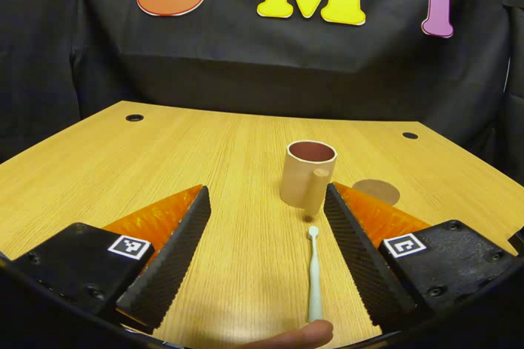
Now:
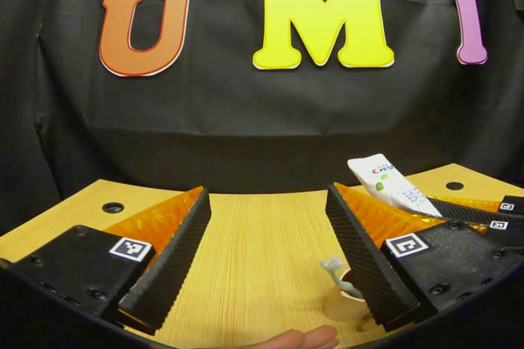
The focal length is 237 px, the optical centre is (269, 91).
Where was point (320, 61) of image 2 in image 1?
[307, 15]
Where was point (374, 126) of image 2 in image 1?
[343, 67]
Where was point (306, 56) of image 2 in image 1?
[297, 10]
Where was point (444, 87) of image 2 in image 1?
[405, 49]
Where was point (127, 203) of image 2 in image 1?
[145, 116]
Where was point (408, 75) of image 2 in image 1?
[375, 34]
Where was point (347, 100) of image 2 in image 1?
[323, 45]
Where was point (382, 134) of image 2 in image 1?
[349, 74]
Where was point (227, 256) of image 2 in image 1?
[221, 139]
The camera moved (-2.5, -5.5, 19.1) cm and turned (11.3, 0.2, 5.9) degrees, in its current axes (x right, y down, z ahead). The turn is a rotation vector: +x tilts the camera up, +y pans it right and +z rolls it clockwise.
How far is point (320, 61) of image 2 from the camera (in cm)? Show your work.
Same point in image 1: (307, 15)
Lens distortion: too large to triangulate
Depth ~ 49.4 cm
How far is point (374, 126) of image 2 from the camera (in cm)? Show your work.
Same point in image 1: (343, 67)
Lens distortion: too large to triangulate
Depth ~ 49.2 cm
